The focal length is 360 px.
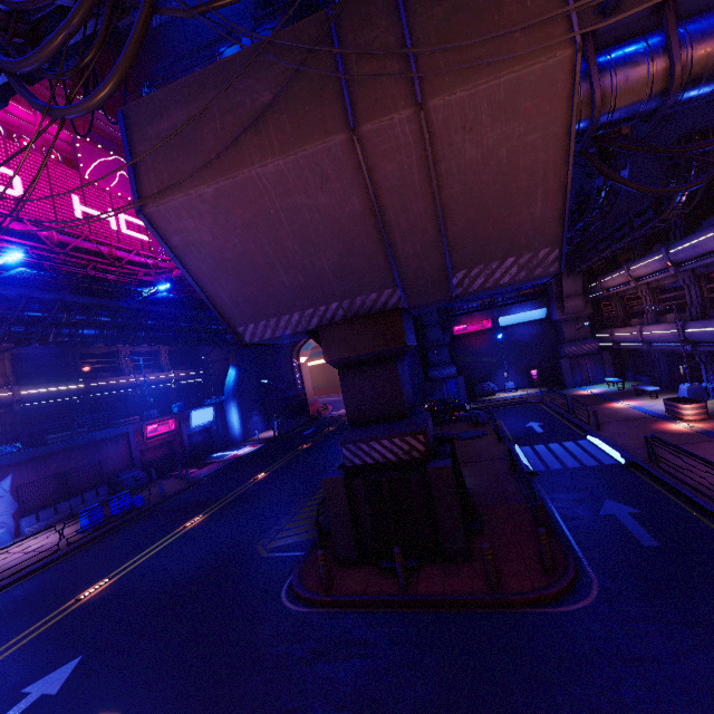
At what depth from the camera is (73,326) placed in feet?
67.2

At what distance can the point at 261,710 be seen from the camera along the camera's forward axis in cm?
689

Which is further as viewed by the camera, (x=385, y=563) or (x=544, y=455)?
(x=544, y=455)

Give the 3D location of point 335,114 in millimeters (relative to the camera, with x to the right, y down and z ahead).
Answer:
(-466, -5199, 7648)

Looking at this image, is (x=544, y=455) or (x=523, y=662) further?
(x=544, y=455)

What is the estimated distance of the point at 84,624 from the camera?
427 inches

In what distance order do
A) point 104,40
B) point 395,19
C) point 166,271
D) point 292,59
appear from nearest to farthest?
point 104,40
point 395,19
point 292,59
point 166,271

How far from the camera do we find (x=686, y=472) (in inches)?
498

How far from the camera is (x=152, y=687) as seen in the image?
7938mm

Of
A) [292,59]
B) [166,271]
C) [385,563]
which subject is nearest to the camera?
[292,59]

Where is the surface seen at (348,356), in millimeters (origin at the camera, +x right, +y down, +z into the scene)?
(-265, -18, 11305)

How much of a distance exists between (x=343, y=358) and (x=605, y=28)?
33.2 feet

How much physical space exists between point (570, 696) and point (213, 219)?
12170 mm

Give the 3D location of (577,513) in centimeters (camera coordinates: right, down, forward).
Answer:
(722, 514, 1170)

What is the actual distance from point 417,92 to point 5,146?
36050 mm

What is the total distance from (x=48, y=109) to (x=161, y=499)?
71.3 feet

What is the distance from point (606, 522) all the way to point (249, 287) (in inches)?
509

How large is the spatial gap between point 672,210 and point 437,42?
16.2 m

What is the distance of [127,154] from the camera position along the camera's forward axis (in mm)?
9031

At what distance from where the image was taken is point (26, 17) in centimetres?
727

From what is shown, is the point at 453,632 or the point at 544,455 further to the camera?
the point at 544,455

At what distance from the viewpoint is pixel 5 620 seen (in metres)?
11.9

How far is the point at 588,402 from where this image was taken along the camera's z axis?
85.5 feet
